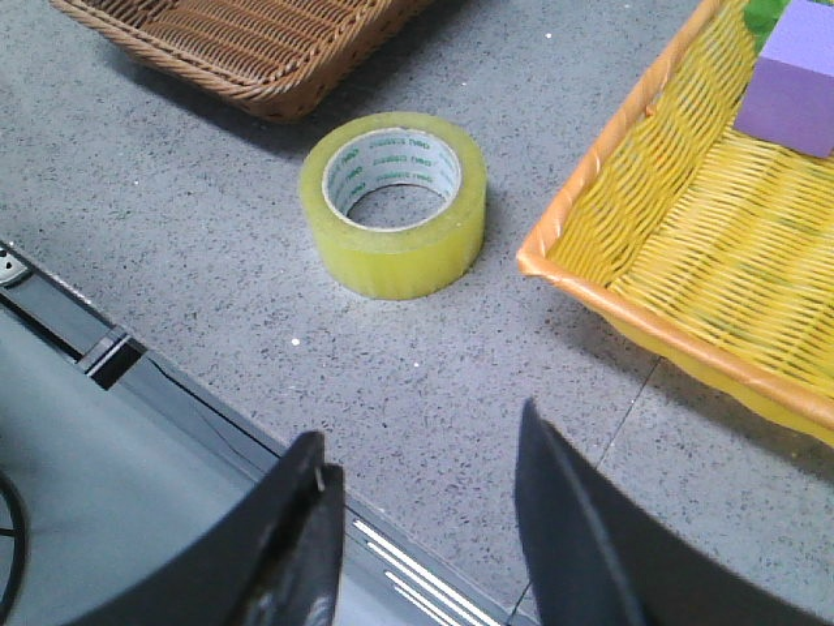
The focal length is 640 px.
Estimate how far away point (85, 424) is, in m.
1.305
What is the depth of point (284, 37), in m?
0.508
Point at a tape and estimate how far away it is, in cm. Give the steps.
Location: (381, 150)
Edges: (392, 112), (392, 299)
Size in pixels = 299 - 112 = 187 px
Actual size ~ 11.8 cm
Depth = focal length * actual size / size in pixels = 640 * 11.8 / 187 = 40.4 cm
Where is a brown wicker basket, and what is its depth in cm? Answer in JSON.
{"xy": [267, 55], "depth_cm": 49.7}
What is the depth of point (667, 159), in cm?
38.9
